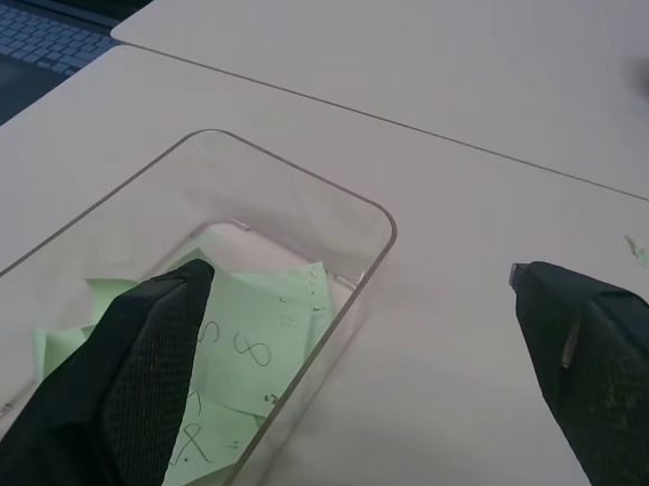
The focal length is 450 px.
Along the camera's viewing axis, point (625, 250) is 10.9 inches out.
Along the camera's viewing axis, point (605, 435) is 2.7 inches out.
Along the camera's viewing axis, the green note near (250, 339) is 9.0 inches out.
Along the camera's viewing axis, point (9, 43) is 26.1 inches out.
Along the camera's viewing axis, point (26, 337) is 7.9 inches out.
Along the camera's viewing axis, point (297, 355) is 8.9 inches out.
distance from the green note near (250, 339) to point (297, 355) is roughly 1.0 inches
